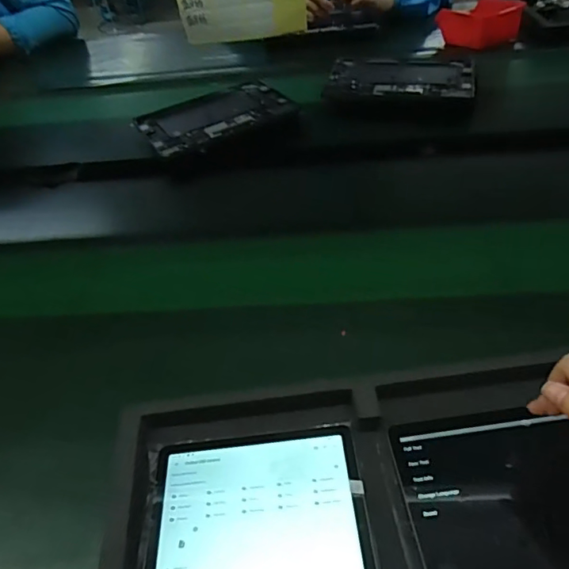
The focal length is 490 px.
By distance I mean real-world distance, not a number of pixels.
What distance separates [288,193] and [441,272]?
0.305 metres

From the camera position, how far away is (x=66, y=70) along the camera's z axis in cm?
130.7

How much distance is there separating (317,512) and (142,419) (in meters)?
0.168

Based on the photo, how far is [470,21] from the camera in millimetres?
963

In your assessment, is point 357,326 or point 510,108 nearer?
point 357,326

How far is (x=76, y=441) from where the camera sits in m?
0.644

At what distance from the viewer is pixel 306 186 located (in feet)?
2.876

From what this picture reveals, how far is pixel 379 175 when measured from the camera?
86.6cm

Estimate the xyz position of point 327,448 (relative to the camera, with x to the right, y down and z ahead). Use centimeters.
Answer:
(3.6, 13.7, 41.3)

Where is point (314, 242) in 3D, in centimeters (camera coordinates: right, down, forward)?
(5.4, -7.6, 90.2)

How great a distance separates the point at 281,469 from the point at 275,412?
0.212ft

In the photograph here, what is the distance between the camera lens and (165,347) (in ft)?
2.204

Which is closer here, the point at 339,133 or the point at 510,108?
the point at 339,133

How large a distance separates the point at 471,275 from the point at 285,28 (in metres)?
0.627

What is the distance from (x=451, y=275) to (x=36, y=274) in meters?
0.698

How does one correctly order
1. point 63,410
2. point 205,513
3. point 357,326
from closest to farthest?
point 205,513 < point 357,326 < point 63,410

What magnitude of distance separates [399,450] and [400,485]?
0.093ft

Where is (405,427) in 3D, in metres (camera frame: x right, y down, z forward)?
(0.103, 0.122, 0.420)

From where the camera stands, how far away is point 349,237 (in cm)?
89.9

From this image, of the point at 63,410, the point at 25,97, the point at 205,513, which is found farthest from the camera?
the point at 25,97

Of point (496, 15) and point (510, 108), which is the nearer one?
point (496, 15)

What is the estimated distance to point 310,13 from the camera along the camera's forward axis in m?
1.089

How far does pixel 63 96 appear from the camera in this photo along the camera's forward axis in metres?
1.230
